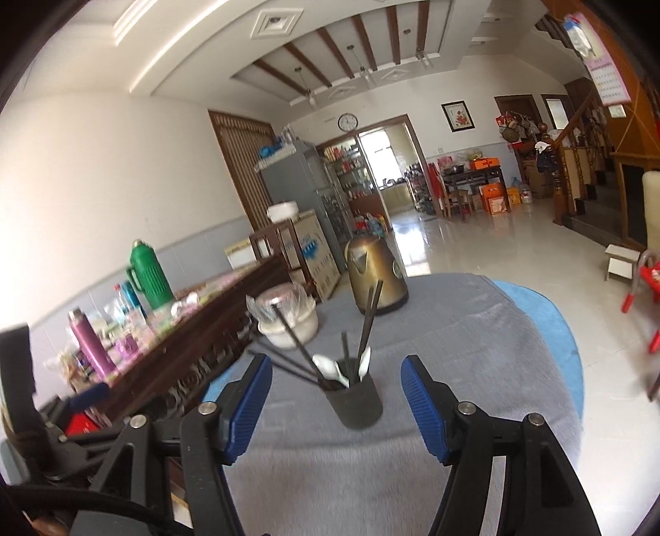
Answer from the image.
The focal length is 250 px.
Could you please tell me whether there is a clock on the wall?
Yes, there is a round clock on the wall.
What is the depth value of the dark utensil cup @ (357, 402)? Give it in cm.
34.7
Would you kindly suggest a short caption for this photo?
Open gripper over a grey-covered dining table
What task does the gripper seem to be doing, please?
Reaching toward a cup of utensils
